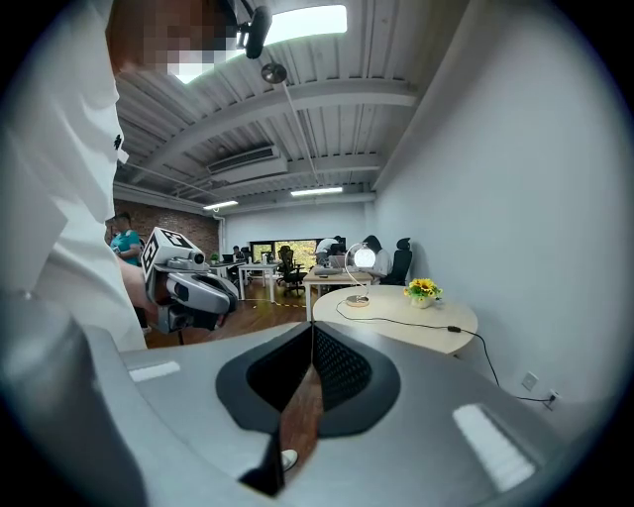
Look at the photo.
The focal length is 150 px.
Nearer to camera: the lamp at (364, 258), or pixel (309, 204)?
the lamp at (364, 258)
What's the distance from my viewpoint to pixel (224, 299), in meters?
0.134 meters
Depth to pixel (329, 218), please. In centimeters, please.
378.5 centimeters
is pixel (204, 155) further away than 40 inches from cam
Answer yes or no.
yes
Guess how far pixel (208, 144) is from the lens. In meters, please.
1.590 meters
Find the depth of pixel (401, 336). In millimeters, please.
484 millimeters
